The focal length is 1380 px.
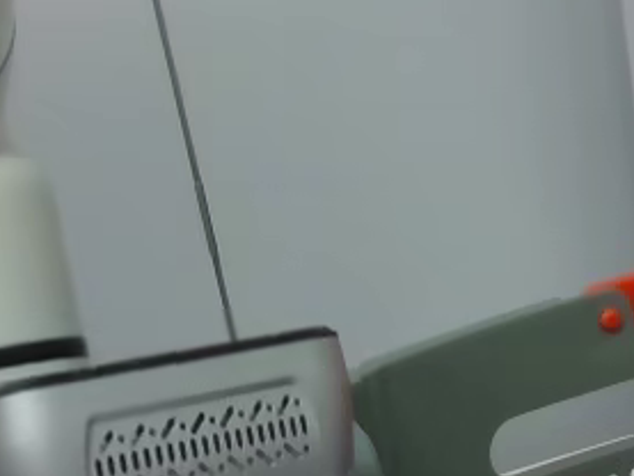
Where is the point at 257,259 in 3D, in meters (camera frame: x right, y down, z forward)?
(-0.034, 0.013, 0.802)

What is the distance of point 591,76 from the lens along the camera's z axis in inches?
32.30

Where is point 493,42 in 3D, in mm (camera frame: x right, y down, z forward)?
(101, -112, 804)

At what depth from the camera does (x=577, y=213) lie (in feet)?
2.75

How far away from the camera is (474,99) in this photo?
2.654 feet

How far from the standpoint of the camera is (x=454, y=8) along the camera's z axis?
31.31 inches

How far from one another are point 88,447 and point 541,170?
0.52m

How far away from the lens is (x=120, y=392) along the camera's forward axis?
36.2 centimetres

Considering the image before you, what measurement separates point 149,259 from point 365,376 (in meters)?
0.33

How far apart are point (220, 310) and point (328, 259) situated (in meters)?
0.07

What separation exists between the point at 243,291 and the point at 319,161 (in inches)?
3.45

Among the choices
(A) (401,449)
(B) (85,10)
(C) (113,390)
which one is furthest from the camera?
(B) (85,10)

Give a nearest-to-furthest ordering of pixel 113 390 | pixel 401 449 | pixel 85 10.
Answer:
pixel 113 390
pixel 401 449
pixel 85 10

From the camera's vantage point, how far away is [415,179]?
81.3 cm

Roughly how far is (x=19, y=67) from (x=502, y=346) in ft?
1.19

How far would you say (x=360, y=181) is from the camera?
806mm

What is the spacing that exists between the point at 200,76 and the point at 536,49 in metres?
0.20

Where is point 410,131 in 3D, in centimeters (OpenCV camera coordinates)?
(5.4, -6.1, 80.6)

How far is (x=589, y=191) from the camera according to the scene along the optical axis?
83.6 centimetres

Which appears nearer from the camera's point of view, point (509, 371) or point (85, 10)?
point (509, 371)

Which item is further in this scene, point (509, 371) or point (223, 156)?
point (223, 156)

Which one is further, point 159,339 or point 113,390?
point 159,339

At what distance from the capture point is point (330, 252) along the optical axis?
811mm
